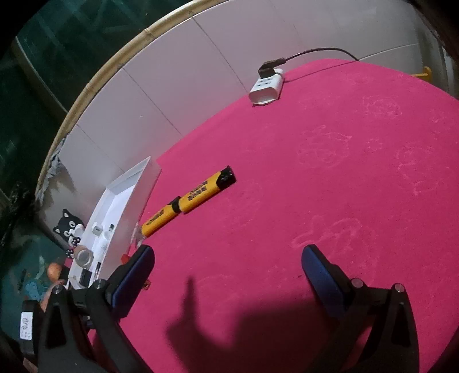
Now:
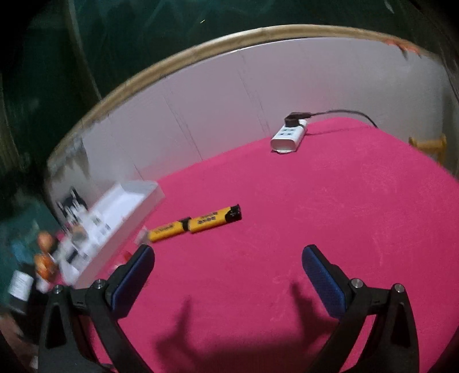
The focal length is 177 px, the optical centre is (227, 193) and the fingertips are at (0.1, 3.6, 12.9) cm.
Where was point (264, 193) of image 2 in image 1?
[255, 147]
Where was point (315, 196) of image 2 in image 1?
[315, 135]
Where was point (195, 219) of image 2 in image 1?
[185, 197]
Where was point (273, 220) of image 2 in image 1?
[272, 172]
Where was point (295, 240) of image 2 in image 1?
[304, 190]
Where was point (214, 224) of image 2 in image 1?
[206, 196]
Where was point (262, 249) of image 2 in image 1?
[268, 208]
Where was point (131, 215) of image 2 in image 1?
[125, 213]
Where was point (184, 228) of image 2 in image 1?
[175, 211]
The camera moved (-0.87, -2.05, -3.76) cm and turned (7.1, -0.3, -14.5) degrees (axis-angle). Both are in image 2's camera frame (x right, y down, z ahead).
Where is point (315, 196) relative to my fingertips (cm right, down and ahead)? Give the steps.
Same point in image 1: (315, 135)
Lens distortion: too large to triangulate
Estimated depth ≈ 21.4 cm
Right of the camera ≈ 11.6 cm
Down from the camera ≈ 0.4 cm
From the fingertips = (right, down, depth) - fingertips = (11.6, 0.4, 21.4) - (0.1, 3.6, 12.9) = (11.5, -3.2, 8.5) cm
Between the fingers? no
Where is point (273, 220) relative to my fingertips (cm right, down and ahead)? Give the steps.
Same point in image 1: (272, 172)
Lens distortion: too large to triangulate
Estimated depth ≈ 21.2 cm
Right of the camera ≈ 5.6 cm
Down from the camera ≈ 3.4 cm
From the fingertips = (right, down, depth) - fingertips = (5.6, 3.4, 21.2) - (0.1, 3.6, 12.9) = (5.5, -0.2, 8.3) cm
Between the fingers? no
